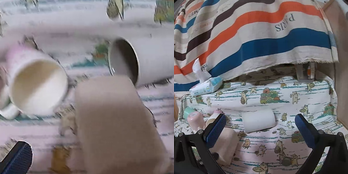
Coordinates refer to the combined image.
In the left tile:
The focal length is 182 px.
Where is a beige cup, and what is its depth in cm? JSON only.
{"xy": [117, 127], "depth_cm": 14.9}
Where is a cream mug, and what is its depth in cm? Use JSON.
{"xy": [37, 85], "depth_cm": 27.2}
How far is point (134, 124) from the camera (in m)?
0.151
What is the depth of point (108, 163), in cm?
12.8
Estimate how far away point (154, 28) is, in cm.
28.8
